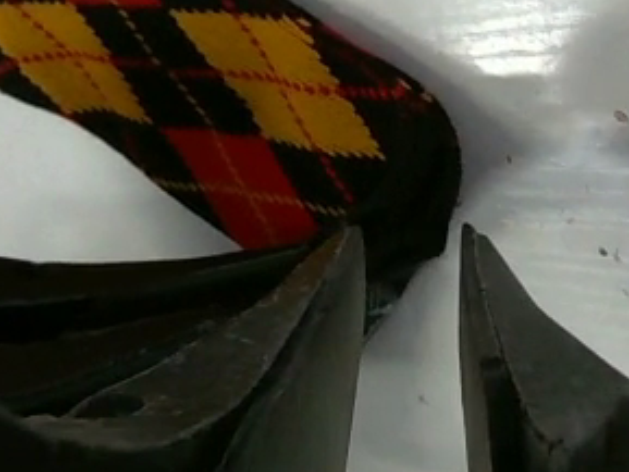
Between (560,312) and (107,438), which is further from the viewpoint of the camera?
(560,312)

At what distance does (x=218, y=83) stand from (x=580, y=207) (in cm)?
8.9

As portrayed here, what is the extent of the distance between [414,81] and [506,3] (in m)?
0.03

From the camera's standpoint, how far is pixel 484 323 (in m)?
0.10

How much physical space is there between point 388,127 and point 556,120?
0.04 metres

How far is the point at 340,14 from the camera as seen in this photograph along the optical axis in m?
0.18

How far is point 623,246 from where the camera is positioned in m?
0.17

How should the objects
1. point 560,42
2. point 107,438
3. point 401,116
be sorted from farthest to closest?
point 401,116
point 560,42
point 107,438

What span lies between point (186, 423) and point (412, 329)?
15.4cm

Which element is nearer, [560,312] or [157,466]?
[157,466]

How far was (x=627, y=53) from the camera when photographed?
14.6 centimetres

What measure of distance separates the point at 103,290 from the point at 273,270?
0.04 m

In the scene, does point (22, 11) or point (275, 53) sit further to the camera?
point (22, 11)

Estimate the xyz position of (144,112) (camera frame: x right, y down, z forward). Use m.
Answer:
(-0.043, -0.032, 0.225)

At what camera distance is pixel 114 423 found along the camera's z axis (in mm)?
73

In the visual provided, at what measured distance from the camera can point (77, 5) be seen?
21.8 cm

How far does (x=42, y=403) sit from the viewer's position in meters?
0.18

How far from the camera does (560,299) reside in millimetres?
186

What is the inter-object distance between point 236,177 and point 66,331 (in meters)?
0.05

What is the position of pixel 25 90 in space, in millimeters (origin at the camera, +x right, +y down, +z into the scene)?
(-79, -41, 245)

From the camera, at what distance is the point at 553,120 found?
0.16m

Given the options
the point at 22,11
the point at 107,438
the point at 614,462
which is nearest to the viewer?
the point at 614,462

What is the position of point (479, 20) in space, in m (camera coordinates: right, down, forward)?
(0.032, -0.042, 0.162)
